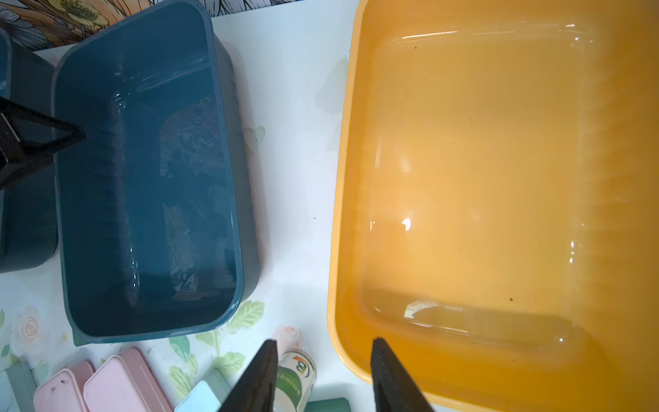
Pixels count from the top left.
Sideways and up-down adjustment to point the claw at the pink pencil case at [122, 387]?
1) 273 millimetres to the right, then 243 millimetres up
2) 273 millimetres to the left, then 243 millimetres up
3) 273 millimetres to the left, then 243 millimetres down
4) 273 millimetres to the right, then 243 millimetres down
3) 273 millimetres to the left, then 243 millimetres down
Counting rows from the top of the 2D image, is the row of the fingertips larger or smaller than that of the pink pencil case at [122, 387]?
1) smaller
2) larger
1) smaller
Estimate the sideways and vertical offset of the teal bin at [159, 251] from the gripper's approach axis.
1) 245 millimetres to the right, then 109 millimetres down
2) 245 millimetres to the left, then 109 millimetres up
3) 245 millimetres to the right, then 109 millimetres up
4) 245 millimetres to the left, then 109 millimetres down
4) 245 millimetres to the left, then 109 millimetres down
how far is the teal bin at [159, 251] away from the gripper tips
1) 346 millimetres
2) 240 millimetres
1) 346 millimetres
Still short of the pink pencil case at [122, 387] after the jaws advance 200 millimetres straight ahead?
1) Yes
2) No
2) No
